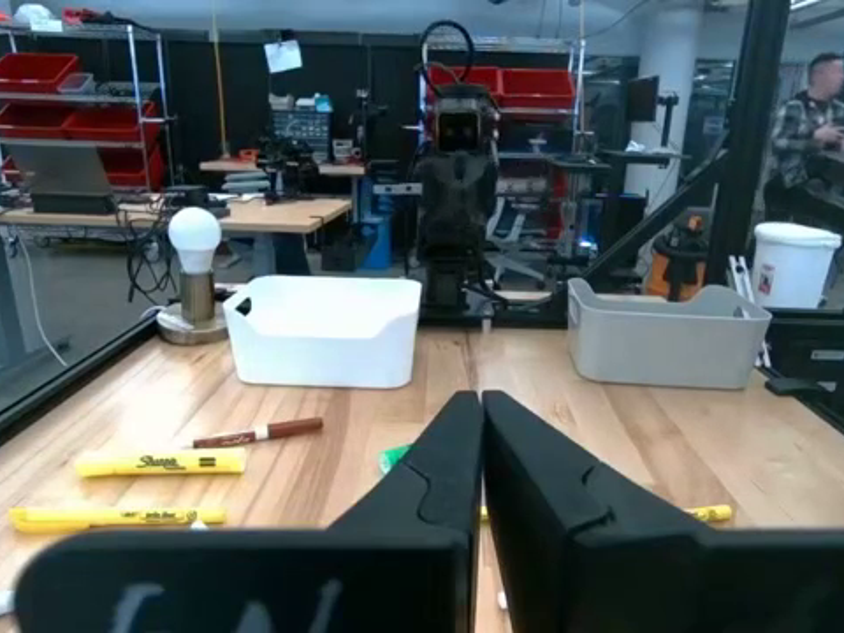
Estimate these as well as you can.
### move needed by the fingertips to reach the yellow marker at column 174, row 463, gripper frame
20.6 centimeters to the left, 19.2 centimeters down and 27.0 centimeters forward

